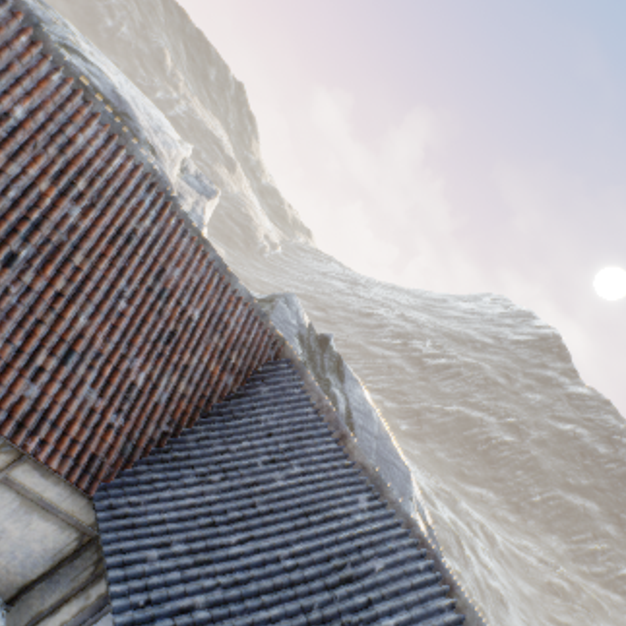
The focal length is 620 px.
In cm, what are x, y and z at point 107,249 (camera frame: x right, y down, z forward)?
(-284, -91, 869)

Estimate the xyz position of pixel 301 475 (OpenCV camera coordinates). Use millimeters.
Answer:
(-158, 2365, 9236)

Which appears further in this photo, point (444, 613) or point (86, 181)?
point (86, 181)

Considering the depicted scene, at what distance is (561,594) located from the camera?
67560 millimetres

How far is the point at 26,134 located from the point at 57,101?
73 centimetres

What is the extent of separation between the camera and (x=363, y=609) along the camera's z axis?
7.44 meters

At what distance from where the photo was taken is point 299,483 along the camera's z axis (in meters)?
9.06

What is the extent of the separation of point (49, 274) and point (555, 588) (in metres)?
73.3

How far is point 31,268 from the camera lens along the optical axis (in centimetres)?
767

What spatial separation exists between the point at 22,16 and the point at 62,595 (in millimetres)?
7562

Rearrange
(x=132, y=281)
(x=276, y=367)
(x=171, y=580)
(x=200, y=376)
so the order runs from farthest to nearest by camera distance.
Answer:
(x=276, y=367), (x=200, y=376), (x=132, y=281), (x=171, y=580)

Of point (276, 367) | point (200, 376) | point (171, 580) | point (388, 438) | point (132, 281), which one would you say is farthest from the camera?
point (388, 438)

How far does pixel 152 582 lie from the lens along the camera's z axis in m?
7.27

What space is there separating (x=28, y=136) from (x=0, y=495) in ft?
14.6

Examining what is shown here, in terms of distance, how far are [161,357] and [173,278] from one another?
125 cm

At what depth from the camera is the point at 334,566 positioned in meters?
7.84

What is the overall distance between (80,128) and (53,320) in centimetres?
265

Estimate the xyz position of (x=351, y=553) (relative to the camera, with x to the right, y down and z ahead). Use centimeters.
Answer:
(51, 307, 811)

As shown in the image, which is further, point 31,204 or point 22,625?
point 22,625

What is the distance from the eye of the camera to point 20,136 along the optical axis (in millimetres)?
7663

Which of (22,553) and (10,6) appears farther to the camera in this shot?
(22,553)

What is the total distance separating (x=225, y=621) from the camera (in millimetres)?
7059

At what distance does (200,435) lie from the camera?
31.7 ft
